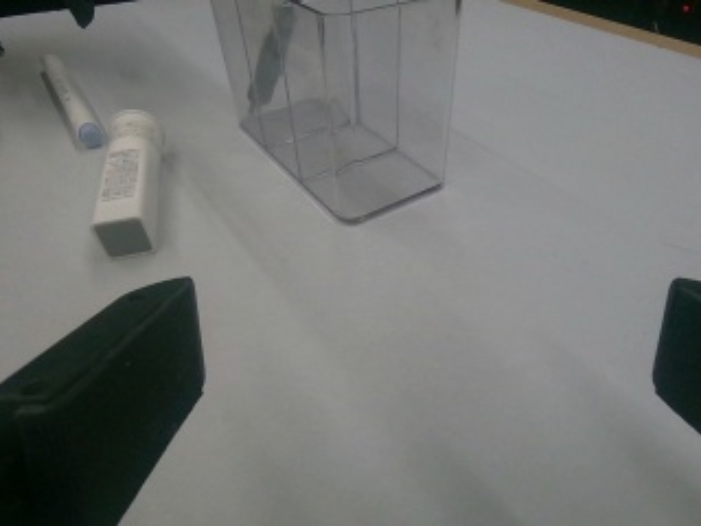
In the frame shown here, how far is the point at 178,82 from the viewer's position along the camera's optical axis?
34.0 cm

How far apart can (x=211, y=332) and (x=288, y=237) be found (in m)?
0.056

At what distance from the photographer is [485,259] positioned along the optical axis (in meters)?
0.193

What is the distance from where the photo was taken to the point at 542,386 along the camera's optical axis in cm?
14.7

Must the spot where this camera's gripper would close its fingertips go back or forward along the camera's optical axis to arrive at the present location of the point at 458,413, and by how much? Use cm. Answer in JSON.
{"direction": "forward", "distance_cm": 3.0}

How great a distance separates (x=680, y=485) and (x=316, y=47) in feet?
0.564

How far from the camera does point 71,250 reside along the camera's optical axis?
20.6cm

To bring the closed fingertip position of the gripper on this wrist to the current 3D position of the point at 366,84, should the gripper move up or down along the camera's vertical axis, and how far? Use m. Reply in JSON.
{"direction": "up", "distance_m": 0.075}

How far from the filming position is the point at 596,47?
36.6cm

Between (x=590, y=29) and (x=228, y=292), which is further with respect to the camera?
(x=590, y=29)

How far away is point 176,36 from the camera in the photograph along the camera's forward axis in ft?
1.372

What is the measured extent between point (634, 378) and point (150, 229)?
187 mm

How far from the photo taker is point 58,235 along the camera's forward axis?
0.214 metres

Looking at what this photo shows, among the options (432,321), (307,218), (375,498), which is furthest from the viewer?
(307,218)

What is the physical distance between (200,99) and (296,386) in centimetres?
23.5

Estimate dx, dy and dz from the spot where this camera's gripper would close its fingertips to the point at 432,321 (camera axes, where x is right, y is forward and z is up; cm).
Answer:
(1.5, 5.8, -1.2)

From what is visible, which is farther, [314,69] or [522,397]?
[314,69]

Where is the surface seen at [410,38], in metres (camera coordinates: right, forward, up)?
(0.022, 0.172, 0.082)

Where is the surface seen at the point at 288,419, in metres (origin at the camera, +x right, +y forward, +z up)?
(-0.018, 0.142, -0.047)

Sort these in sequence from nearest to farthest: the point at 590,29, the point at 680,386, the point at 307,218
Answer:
the point at 680,386, the point at 307,218, the point at 590,29

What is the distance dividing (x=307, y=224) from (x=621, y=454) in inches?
5.73

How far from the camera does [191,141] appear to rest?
274 mm

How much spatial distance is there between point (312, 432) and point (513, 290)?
9.3 cm

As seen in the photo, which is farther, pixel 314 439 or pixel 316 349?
pixel 316 349

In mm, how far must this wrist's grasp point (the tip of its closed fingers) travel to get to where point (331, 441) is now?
53

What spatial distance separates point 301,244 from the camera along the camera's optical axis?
203 millimetres

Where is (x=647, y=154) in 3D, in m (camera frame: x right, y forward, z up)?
(0.163, 0.252, 0.060)
